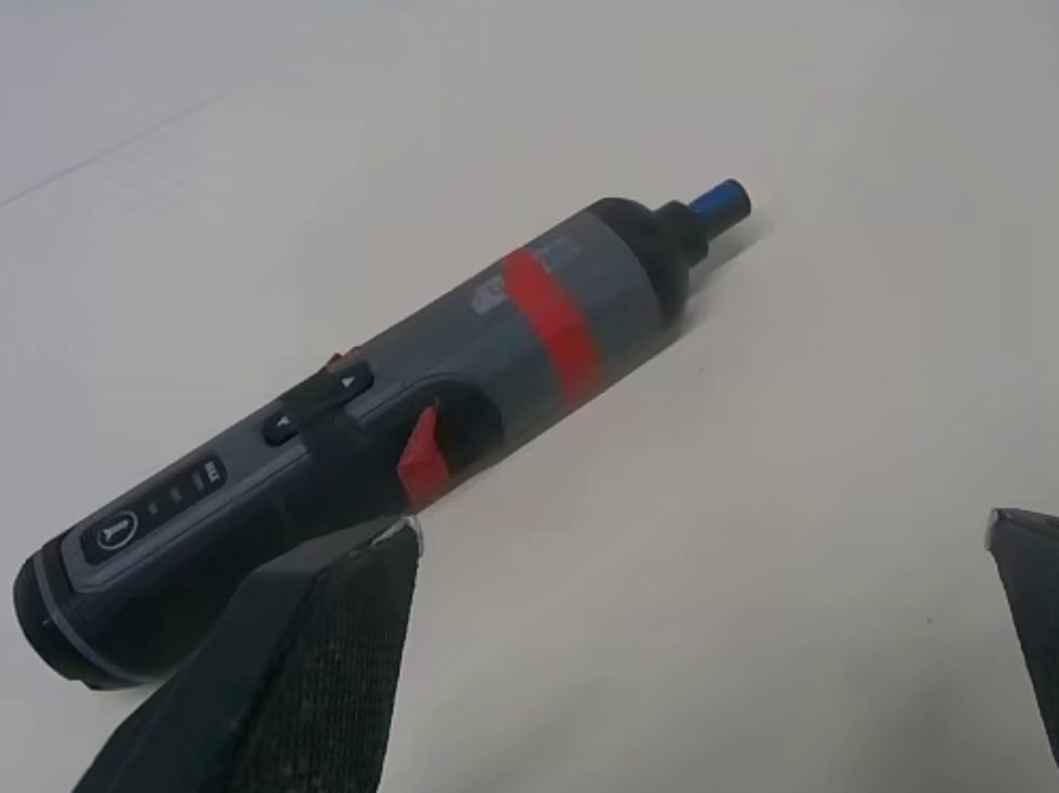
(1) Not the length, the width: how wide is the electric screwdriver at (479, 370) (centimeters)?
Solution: 3.4 cm
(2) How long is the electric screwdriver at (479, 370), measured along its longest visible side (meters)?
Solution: 0.174 m
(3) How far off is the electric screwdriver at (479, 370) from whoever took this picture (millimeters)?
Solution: 168 mm
